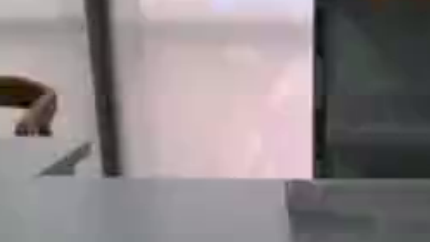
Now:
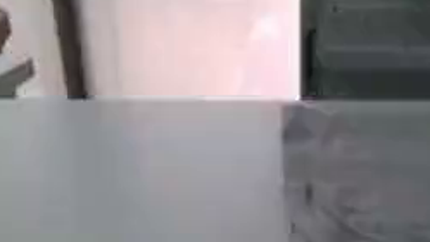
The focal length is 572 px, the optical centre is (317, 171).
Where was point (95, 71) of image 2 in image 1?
[129, 143]
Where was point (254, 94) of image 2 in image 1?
[271, 163]
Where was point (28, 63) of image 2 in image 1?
[86, 145]
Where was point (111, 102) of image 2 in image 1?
[156, 180]
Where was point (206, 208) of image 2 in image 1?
out of view
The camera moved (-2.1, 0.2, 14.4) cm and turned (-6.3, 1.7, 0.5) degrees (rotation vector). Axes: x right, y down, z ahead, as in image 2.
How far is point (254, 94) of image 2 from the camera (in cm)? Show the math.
Match in image 1: (271, 163)
Lens distortion: small
Without the rotation = (271, 163) rotated by (6.3, -1.7, -0.5) degrees = (253, 100)
Parallax in y = 100 - 94 = 6 px, too small to triangulate
Depth by eye ≈ 170.9 cm
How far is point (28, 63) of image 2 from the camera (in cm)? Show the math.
Match in image 1: (86, 145)
Lens distortion: small
Without the rotation = (86, 145) rotated by (6.3, -1.7, -0.5) degrees = (63, 83)
Parallax in x = 63 - 28 = 35 px
Pixels from centre = 63 - 317 = -254 px
Depth = (focal length × move right - pixels from centre × move ahead) / parallax = (572 × (-2.1) - (-254) × 14.4) / 35 = (-1201.2 - (-3657.6)) / 35 = 2456.4 / 35 = 70.2 cm
